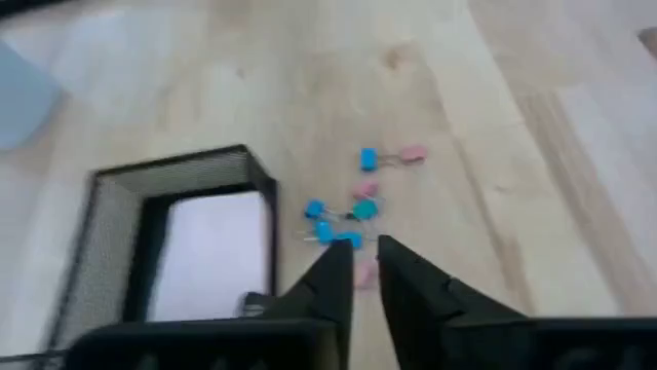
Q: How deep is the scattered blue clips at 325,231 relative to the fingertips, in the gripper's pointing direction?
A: around 94 millimetres
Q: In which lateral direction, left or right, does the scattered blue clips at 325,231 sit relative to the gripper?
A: left
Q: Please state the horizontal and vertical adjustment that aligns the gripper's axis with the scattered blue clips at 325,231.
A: 14 millimetres to the left and 43 millimetres down
